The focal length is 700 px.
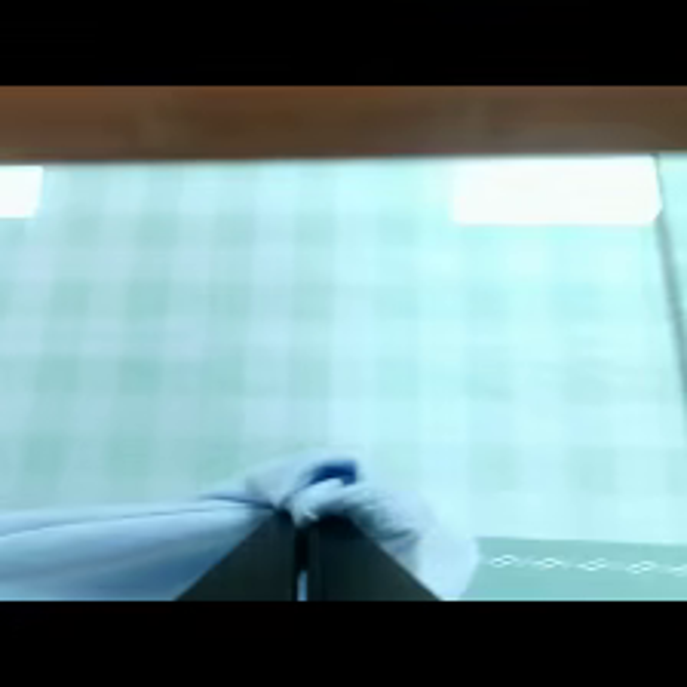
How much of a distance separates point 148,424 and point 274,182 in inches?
10.75

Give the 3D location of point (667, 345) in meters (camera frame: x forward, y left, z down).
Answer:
(0.614, -0.321, -0.032)

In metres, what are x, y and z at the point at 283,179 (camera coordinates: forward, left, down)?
(0.706, 0.015, -0.203)

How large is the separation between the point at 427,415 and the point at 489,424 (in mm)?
53

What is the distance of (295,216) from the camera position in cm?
69.1

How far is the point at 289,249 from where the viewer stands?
681mm

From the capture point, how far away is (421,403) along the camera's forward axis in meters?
0.618

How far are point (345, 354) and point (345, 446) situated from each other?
0.086 metres

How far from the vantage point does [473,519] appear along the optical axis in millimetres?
581

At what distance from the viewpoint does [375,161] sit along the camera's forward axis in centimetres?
70.1

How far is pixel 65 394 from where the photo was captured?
64.7cm

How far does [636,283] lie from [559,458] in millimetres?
180

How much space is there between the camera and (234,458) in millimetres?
617

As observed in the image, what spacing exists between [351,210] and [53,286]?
30.0cm

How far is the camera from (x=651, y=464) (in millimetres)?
583

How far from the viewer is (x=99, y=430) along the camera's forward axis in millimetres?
636

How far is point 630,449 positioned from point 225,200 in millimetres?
439

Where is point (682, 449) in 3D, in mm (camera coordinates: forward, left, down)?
(585, -319, 56)
